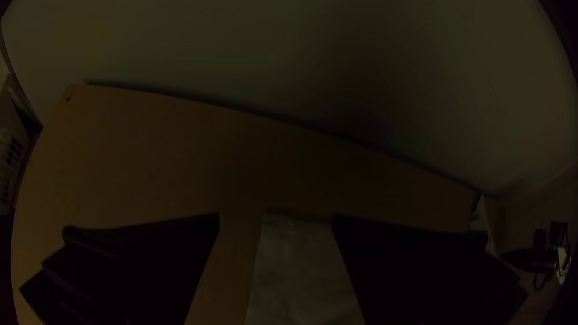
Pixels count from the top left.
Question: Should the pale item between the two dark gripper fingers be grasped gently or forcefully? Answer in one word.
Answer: Gently

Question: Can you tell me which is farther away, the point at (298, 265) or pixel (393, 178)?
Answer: I'd go with pixel (393, 178).

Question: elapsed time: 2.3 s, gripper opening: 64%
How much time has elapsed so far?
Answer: 2.3 s

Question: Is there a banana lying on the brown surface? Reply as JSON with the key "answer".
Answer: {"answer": "no"}

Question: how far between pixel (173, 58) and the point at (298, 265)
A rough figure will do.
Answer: Approximately 25 centimetres.

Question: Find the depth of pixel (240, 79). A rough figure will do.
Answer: 21 centimetres.

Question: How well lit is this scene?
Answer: Very dark and dim

